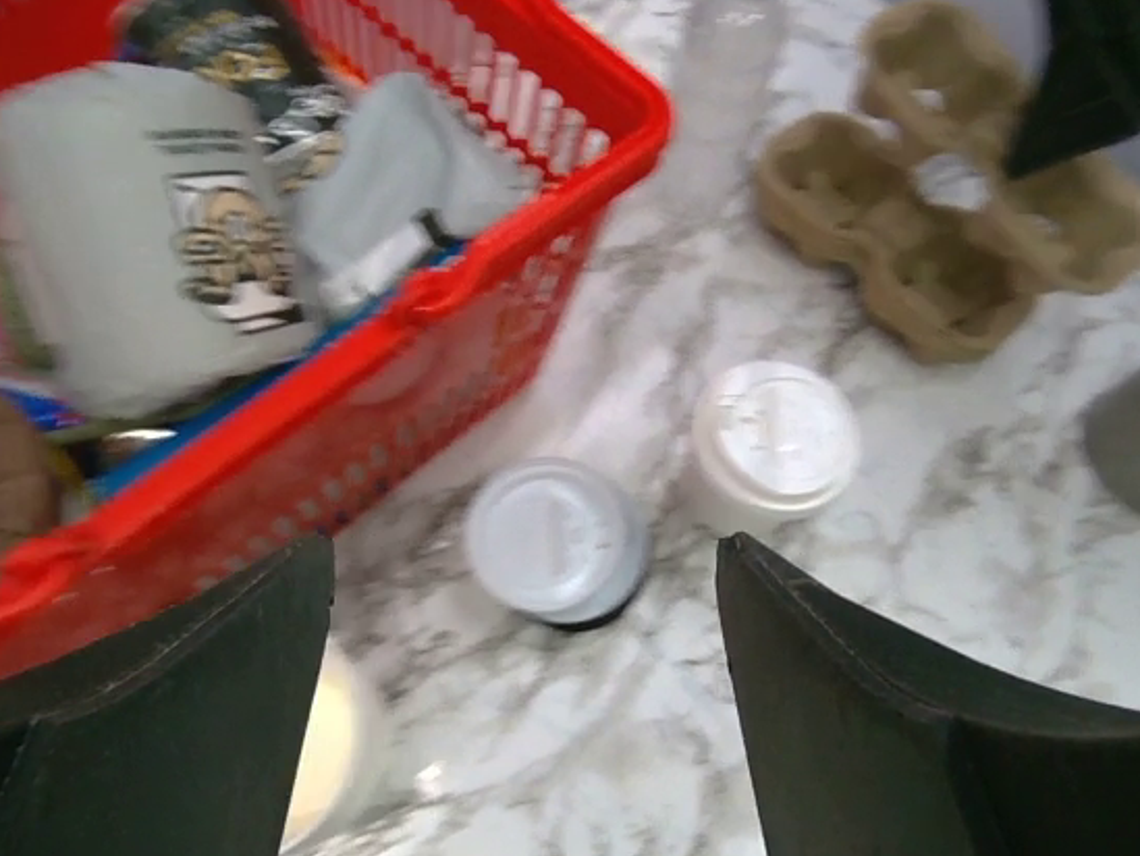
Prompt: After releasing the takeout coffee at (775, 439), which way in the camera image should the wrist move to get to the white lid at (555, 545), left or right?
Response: left

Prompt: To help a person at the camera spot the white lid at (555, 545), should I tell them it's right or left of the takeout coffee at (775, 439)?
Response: left

